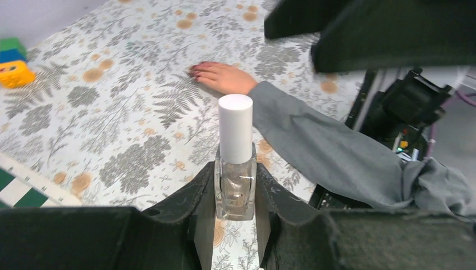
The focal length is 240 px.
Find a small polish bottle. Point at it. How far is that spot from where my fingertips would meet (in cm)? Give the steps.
Where the fingertips would meet: pixel (235, 168), depth ≈ 14.9 cm
Small polish bottle: pixel (235, 160), depth ≈ 11.3 cm
Forward = object depth - fingertip depth = 11.3 - 14.9 = -3.6 cm
Right of the fingertips ≈ 0.0 cm
Down from the fingertips ≈ -0.8 cm
Distance = √(forward² + right² + down²) = √((-3.6)² + 0.0² + (-0.8)²) = 3.7 cm
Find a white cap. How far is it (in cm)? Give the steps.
Pixel: (235, 104)
Edge pixels: (235, 94), (235, 163)
Size in the image = 163 - 94 = 69 px
Real size ≈ 3.2 cm
Distance = focal length · real size / size in the image = 240 · 3.2 / 69 = 11.1 cm
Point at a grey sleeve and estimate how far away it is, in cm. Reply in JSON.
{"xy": [342, 160], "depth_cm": 40.9}
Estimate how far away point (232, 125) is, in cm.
10.3
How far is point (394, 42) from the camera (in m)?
0.076
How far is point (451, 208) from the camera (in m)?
0.332
